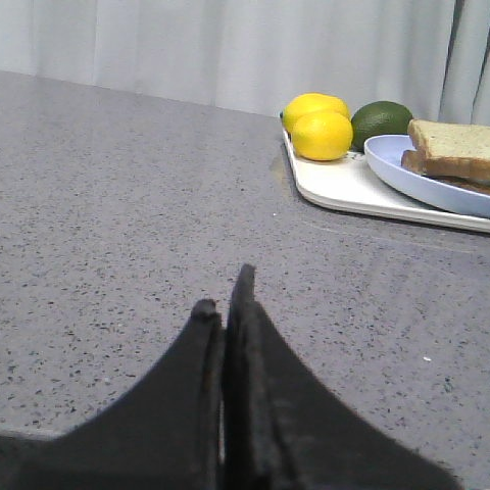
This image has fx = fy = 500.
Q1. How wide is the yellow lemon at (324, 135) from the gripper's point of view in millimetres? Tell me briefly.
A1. Best guess: 68 mm.

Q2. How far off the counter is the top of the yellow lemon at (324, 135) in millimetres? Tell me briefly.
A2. Its top is 50 mm up.

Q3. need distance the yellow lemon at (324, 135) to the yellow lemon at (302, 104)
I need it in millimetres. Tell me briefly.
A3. They're about 84 mm apart.

